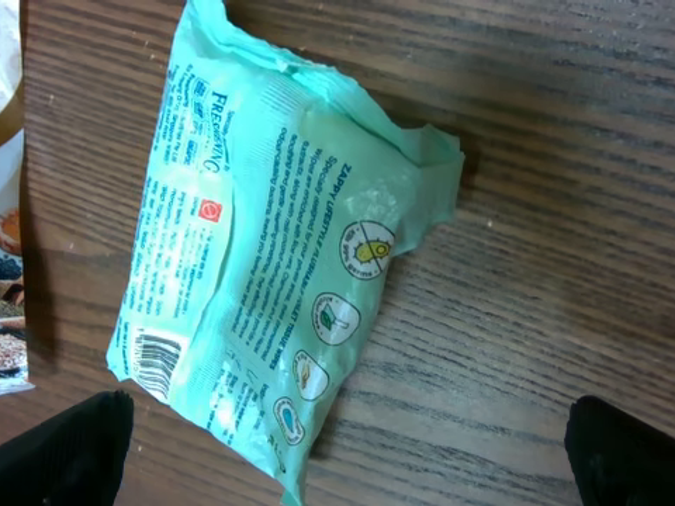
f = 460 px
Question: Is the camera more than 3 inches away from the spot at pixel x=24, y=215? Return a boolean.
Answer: true

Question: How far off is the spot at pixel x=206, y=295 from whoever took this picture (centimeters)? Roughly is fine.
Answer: 12 centimeters

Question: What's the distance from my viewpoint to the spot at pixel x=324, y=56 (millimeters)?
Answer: 116 millimeters

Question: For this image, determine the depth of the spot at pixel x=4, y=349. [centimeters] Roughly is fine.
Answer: 17 centimeters

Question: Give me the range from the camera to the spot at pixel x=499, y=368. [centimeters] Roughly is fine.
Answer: 12 centimeters

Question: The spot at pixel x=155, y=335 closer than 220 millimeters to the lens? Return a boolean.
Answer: true

